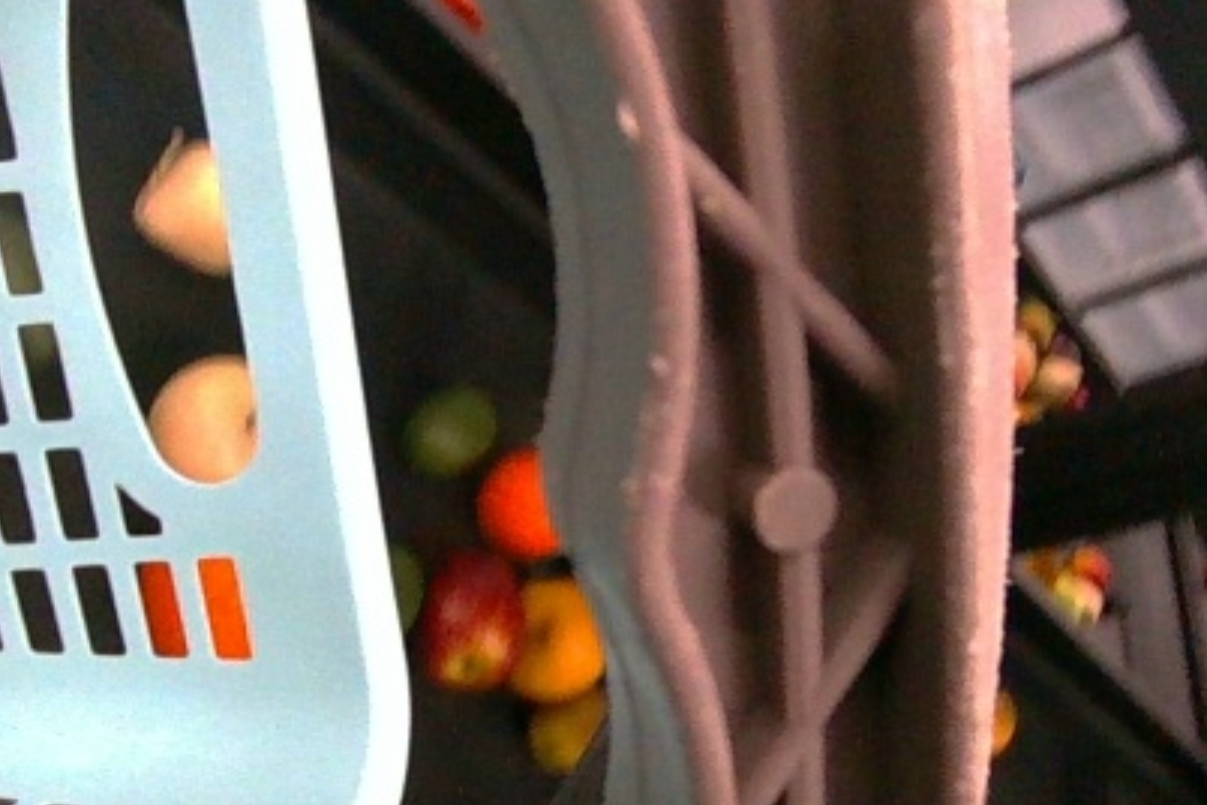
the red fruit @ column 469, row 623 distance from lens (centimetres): 74.9
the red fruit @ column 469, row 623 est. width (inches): 2.6
